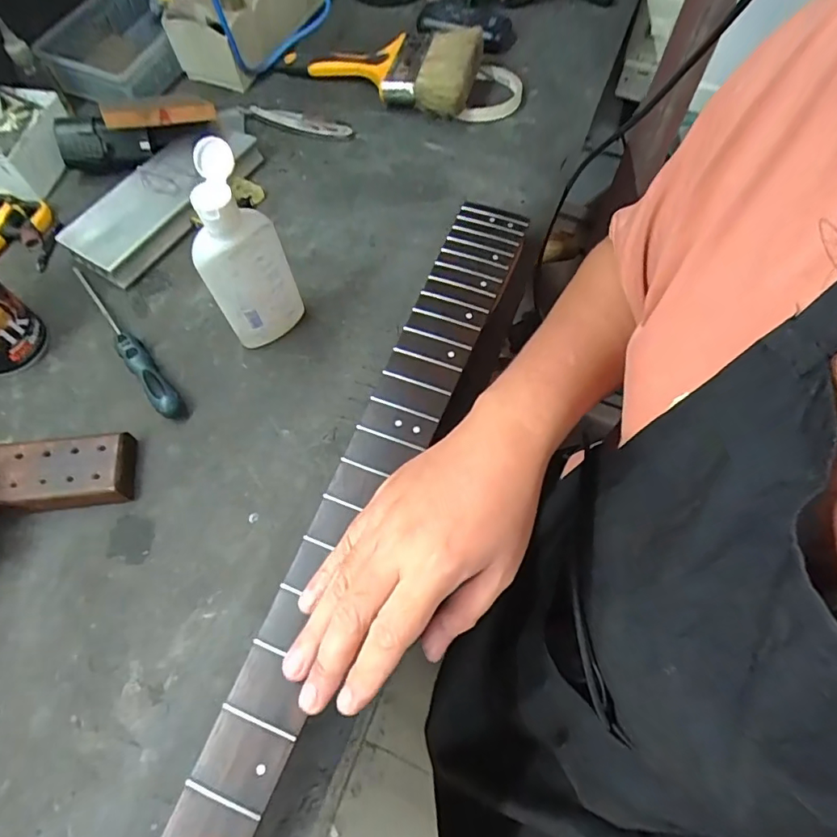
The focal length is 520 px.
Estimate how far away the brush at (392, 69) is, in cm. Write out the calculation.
Edges: (278, 68), (483, 48)
Actual size across the line of sight ~ 22.1 cm
Size in pixels = sqrt((483 - 278)**2 + (68 - 48)**2) = 206 px
Depth = focal length * actual size / size in pixels = 520 * 22.1 / 206 = 55.8 cm
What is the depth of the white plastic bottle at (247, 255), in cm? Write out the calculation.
Edges: (194, 145), (294, 326)
Actual size across the line of sight ~ 15.6 cm
Size in pixels = sqrt((294 - 194)**2 + (326 - 145)**2) = 207 px
Depth = focal length * actual size / size in pixels = 520 * 15.6 / 207 = 39.2 cm
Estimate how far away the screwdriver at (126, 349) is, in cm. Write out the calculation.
Edges: (73, 270), (180, 419)
Actual size across the line of sight ~ 15.7 cm
Size in pixels = sqrt((180 - 73)**2 + (419 - 270)**2) = 183 px
Depth = focal length * actual size / size in pixels = 520 * 15.7 / 183 = 44.6 cm
